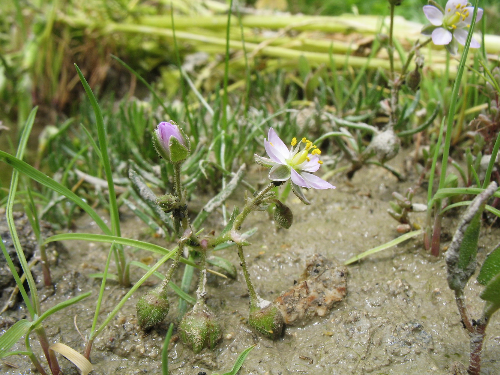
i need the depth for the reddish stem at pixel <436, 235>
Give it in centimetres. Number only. 7.2
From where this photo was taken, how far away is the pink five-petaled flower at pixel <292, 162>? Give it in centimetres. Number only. 6.4
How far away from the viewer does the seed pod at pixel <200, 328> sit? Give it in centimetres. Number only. 6.1
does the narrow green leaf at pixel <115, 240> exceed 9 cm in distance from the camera No.
